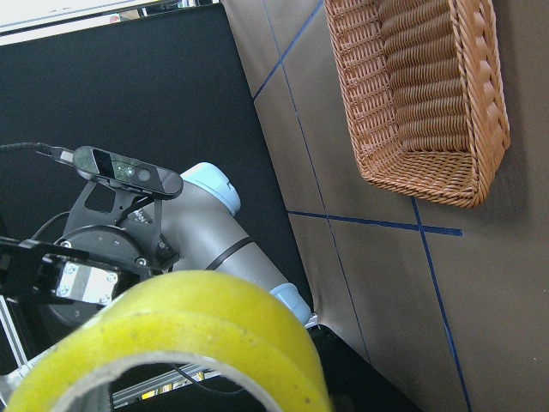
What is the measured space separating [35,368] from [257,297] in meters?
0.064

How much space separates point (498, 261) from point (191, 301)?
453mm

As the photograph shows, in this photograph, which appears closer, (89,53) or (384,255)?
(384,255)

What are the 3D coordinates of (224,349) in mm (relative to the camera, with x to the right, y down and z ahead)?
(-13, 37, 103)

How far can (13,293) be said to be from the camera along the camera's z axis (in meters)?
0.268

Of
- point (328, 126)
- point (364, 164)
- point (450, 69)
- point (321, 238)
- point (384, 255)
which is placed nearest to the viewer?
point (450, 69)

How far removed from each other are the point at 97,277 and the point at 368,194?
544 mm

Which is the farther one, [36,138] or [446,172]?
[36,138]

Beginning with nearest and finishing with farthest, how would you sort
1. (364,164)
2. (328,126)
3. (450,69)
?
(450,69)
(364,164)
(328,126)

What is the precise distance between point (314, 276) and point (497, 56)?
3.305 ft

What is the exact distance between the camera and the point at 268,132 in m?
1.292

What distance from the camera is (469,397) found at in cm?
61.6

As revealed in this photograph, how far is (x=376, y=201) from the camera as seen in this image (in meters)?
0.716

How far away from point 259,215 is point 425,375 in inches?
30.38

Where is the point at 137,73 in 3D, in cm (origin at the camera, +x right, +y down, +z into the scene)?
(-44.0, -41.9, 126.4)

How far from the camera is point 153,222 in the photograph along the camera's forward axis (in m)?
0.363

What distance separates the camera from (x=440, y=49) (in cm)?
43.3

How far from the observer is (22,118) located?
1.206 m

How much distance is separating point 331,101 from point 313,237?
19.69 inches

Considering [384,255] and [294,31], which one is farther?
[294,31]

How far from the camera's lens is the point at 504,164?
409 mm

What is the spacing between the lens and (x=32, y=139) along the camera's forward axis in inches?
47.93

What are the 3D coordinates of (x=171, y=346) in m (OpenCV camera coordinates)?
(-0.027, 0.036, 0.102)
